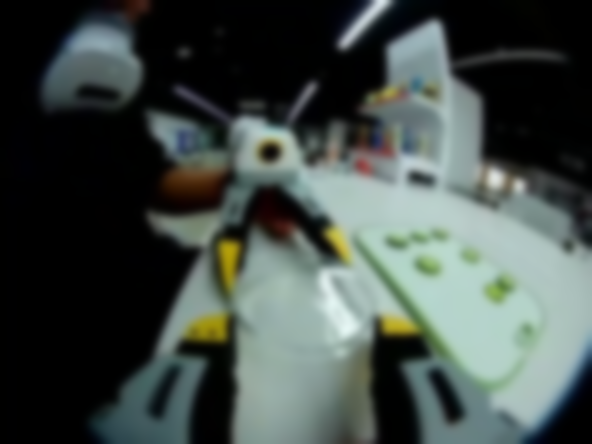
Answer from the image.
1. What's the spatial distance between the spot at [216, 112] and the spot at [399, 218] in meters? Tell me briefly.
7.09 m or so.
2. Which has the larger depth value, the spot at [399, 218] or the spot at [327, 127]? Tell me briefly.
The spot at [327, 127] lies farther out.
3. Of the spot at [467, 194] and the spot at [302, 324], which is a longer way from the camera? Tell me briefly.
Farther: the spot at [467, 194]
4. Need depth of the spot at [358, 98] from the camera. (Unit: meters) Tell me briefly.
It's about 4.50 m away.
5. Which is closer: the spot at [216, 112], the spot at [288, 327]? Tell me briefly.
The spot at [288, 327] is the nearer one.
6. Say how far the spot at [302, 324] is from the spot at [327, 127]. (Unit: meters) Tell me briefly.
My estimate is 6.93 m.
